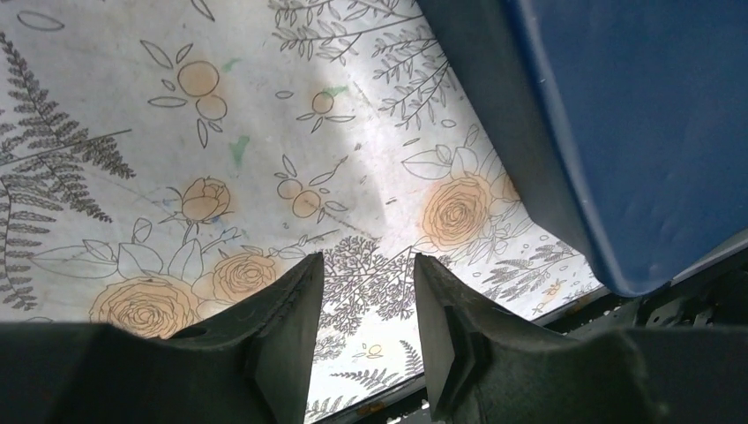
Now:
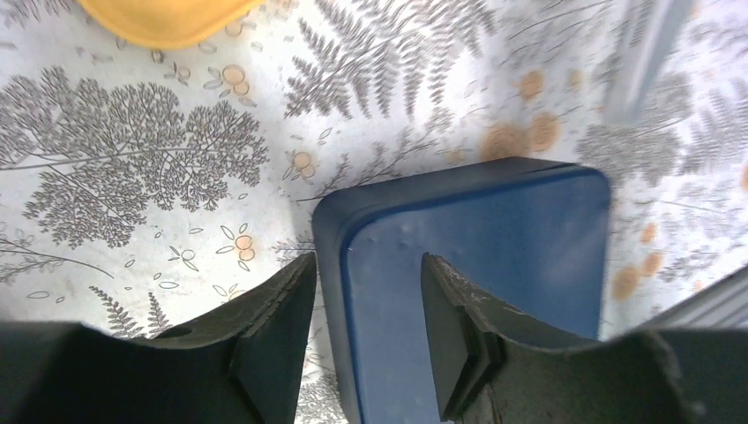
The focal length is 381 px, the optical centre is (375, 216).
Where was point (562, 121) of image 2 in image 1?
out of view
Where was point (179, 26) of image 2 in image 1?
out of view
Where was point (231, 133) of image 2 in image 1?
out of view
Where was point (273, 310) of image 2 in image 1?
on the gripper
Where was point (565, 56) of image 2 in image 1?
out of view
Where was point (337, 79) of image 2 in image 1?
out of view
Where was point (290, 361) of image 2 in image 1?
on the gripper
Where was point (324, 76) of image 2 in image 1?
out of view
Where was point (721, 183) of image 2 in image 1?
out of view
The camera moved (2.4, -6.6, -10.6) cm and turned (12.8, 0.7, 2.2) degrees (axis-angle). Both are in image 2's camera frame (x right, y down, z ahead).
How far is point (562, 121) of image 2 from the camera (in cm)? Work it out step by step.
Match in image 1: out of view, so can't triangulate
Depth ~ 30.5 cm
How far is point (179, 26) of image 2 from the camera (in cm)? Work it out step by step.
Match in image 1: out of view, so can't triangulate
Depth ~ 18.8 cm
